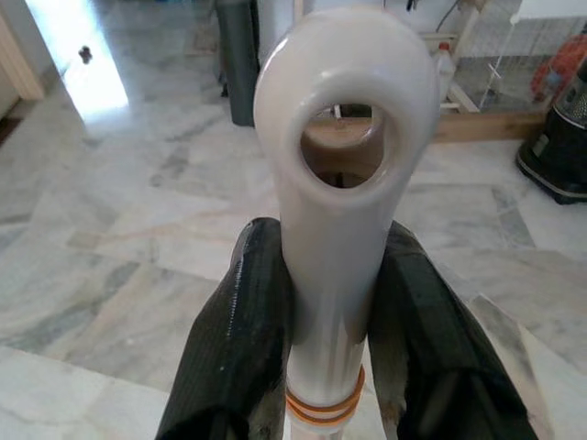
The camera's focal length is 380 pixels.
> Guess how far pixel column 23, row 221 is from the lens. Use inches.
roughly 44.5 inches
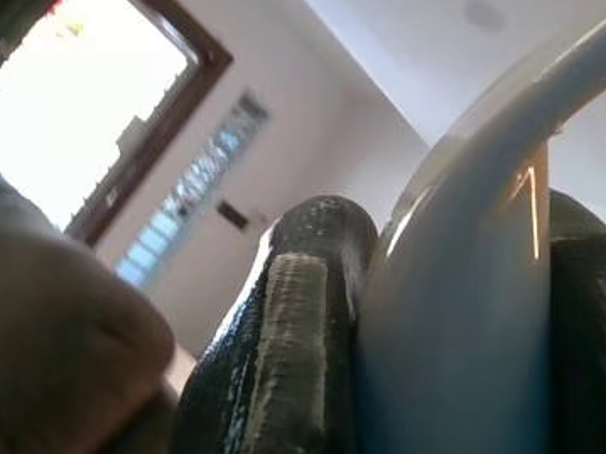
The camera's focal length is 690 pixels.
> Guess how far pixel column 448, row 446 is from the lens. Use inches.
roughly 2.6 inches
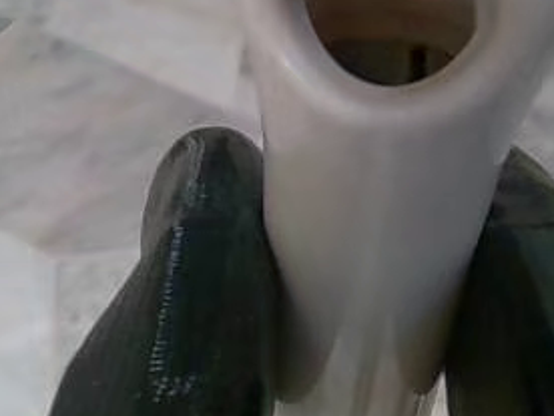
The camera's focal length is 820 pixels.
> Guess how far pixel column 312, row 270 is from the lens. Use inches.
roughly 2.9 inches
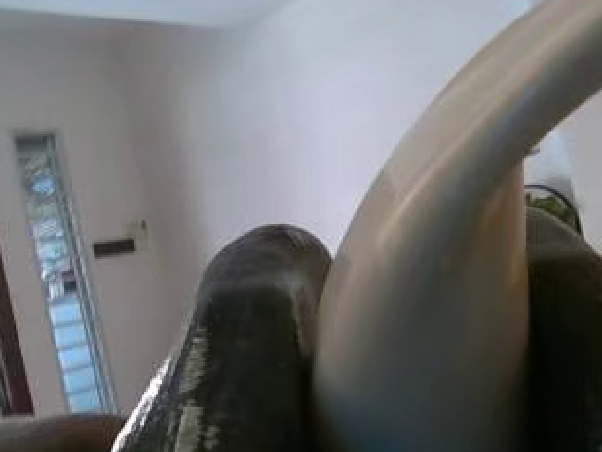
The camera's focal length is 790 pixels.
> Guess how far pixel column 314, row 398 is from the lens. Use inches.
roughly 2.7 inches
